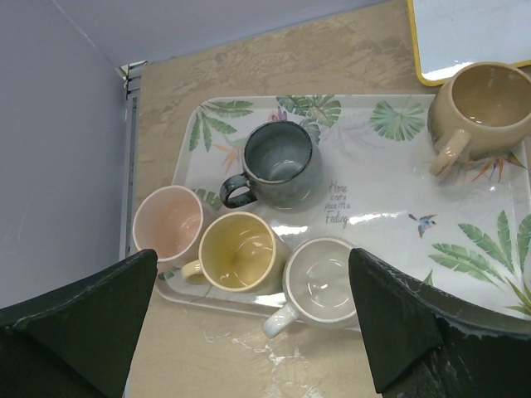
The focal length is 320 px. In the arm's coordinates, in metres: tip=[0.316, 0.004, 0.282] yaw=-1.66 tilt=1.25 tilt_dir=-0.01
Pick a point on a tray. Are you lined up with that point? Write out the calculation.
Tray: pixel (373, 200)
Where the gripper would land if lowered straight down: (300, 300)
Error right in the picture ~ 0.089 m
Error up in the picture ~ 0.127 m
Picture right, in the arm's axes = (cos(yaw), sin(yaw)) = (cos(-1.66), sin(-1.66)) = (-0.089, -0.996)
Picture up, in the arm's axes = (-sin(yaw), cos(yaw)) = (0.996, -0.089)
Move = error right * picture right + error up * picture up = 0.089 * (-0.089, -0.996) + 0.127 * (0.996, -0.089) = (0.119, -0.100) m
Goal = tip + move = (0.316, 0.004) + (0.119, -0.100) = (0.435, -0.096) m
Length of the move = sqrt(0.119**2 + (-0.100)**2) = 0.155 m
Lined up (within 0.02 m)? 0.155 >= 0.02, so no
